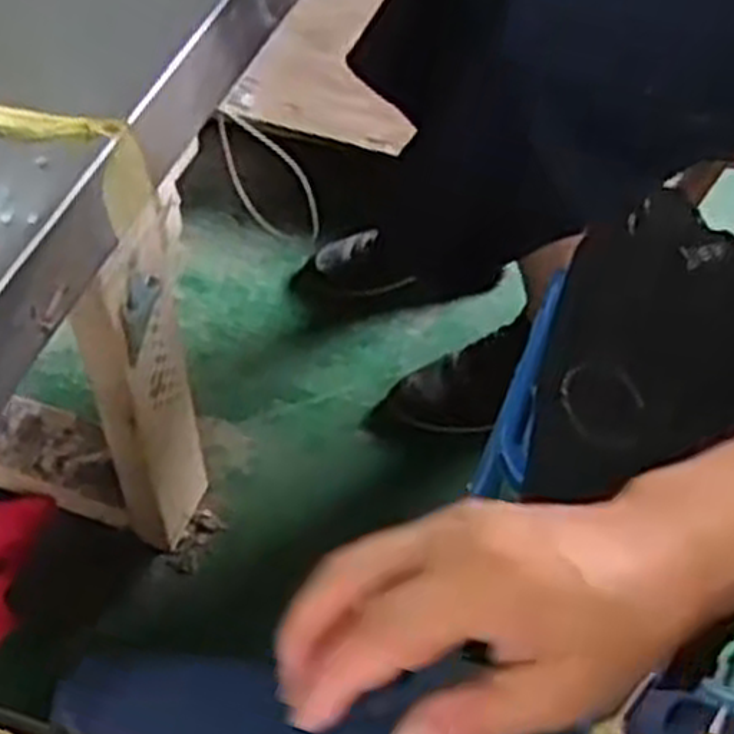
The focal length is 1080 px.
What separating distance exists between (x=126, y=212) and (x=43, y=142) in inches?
2.22

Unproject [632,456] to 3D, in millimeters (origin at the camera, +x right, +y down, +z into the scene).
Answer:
(167, 59, 698)

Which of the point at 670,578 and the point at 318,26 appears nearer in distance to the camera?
the point at 670,578

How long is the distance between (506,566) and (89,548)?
0.919m

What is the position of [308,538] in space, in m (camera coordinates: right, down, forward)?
(-0.069, 0.201, 1.240)

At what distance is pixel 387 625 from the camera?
341 mm

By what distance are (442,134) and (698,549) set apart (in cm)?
86.0

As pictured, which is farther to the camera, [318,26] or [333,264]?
[318,26]

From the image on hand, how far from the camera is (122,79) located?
2.692 ft

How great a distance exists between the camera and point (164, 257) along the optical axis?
937 millimetres

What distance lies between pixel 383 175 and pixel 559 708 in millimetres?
1009

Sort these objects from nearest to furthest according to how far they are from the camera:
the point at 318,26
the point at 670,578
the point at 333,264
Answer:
the point at 670,578 → the point at 333,264 → the point at 318,26

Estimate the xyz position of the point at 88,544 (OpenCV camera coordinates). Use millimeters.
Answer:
(-311, 198, 1172)

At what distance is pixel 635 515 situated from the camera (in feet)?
1.246

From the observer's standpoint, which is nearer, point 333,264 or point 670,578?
point 670,578

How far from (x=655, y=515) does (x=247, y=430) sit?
39.22 inches

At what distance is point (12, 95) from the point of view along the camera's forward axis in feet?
2.628

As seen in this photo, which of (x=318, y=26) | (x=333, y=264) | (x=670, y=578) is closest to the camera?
(x=670, y=578)

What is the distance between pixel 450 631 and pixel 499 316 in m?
1.096

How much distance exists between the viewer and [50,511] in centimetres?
116.4

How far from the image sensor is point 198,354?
55.05 inches

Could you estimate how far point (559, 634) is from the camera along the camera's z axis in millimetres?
335

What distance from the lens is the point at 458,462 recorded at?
4.298ft
